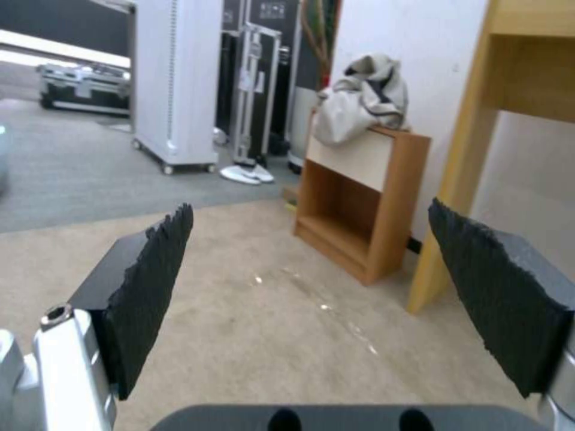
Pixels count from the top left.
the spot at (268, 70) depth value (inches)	80.4
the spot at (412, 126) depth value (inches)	56.7
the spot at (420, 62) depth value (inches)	55.1
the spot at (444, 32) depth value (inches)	52.0
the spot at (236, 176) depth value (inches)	75.6
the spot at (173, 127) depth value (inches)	66.4
